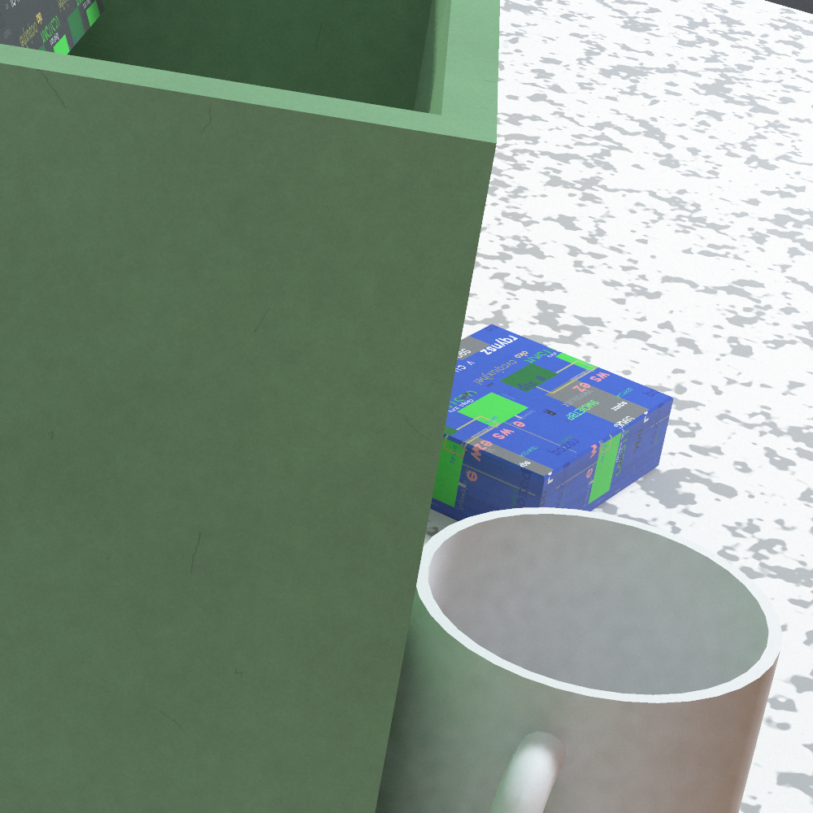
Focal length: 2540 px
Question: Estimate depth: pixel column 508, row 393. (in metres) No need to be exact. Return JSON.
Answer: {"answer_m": 0.78}

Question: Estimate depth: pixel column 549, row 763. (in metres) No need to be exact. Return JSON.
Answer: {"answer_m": 0.51}

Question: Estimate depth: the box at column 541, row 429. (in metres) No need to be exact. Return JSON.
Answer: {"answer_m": 0.76}

